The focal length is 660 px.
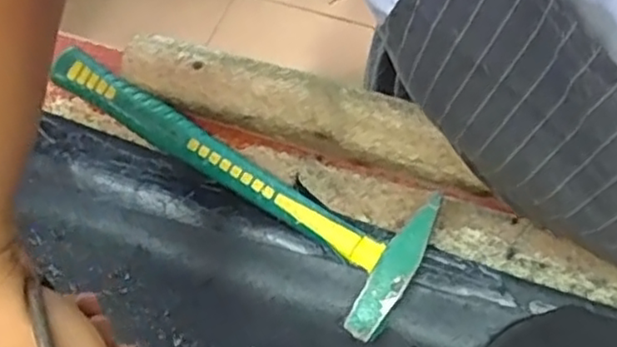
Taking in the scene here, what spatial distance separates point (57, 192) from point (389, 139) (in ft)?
0.78

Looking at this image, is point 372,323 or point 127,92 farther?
point 127,92

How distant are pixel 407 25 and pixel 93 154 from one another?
277 millimetres

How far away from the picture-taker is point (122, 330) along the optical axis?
0.44m

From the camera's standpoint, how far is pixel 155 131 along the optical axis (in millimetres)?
465

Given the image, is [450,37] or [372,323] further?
[372,323]

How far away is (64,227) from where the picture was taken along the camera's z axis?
0.47 metres

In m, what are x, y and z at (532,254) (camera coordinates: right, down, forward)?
(0.144, 0.052, 0.426)

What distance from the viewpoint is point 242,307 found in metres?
0.43

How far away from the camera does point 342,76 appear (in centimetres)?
174.1

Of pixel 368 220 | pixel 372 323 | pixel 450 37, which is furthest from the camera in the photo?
pixel 368 220

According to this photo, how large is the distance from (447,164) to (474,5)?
19.0cm

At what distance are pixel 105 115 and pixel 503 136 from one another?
1.032ft

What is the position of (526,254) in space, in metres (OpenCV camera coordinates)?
(0.141, 0.052, 0.427)

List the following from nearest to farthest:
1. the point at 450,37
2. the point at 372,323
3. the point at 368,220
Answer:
the point at 450,37
the point at 372,323
the point at 368,220

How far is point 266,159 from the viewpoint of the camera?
0.47m

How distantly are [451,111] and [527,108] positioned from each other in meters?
0.04

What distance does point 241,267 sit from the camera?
441 mm

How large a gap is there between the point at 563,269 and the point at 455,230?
0.07m

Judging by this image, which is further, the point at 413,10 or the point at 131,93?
the point at 131,93

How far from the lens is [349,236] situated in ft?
1.37

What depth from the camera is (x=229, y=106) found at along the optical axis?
1.523 ft

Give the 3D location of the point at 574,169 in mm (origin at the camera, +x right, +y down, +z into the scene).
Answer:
(107, -2, 265)
